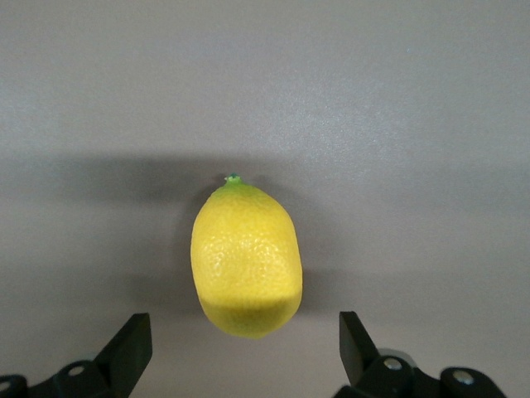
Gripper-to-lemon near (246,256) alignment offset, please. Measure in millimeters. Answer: right: 1; up: 33
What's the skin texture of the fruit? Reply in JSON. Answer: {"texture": "dimpled"}
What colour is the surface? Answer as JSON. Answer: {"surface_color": "grey"}
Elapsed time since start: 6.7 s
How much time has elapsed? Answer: 6.7 s
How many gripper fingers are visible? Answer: There are two gripper fingers visible.
